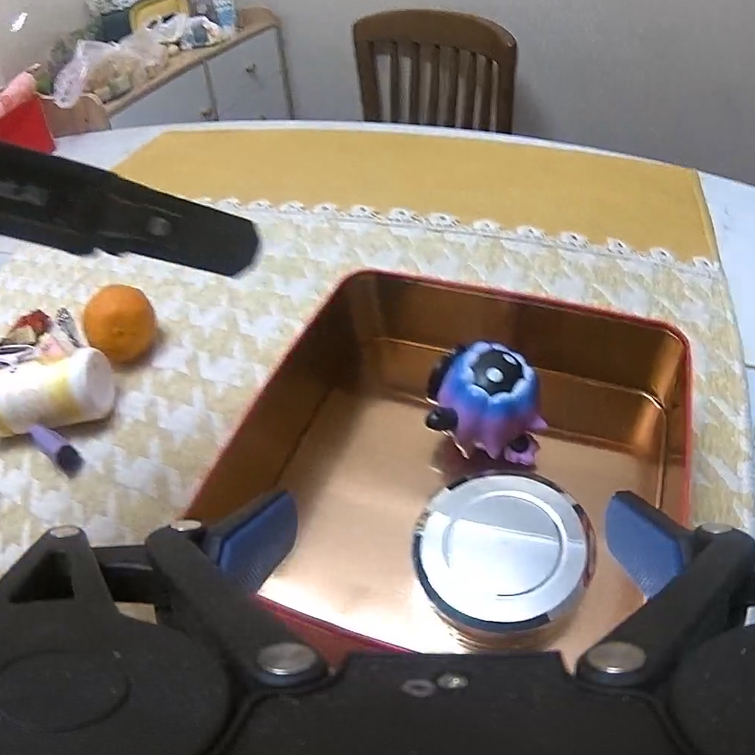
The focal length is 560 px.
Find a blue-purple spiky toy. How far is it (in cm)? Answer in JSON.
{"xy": [490, 398], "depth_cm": 24.5}
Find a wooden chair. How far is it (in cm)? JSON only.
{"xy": [434, 70], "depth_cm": 111.1}
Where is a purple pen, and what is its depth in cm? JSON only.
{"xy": [58, 449], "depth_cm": 26.5}
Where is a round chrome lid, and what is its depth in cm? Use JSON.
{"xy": [504, 546], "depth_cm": 21.7}
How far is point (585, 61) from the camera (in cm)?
106.3
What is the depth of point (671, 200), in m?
0.467
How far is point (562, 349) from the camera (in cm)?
29.5
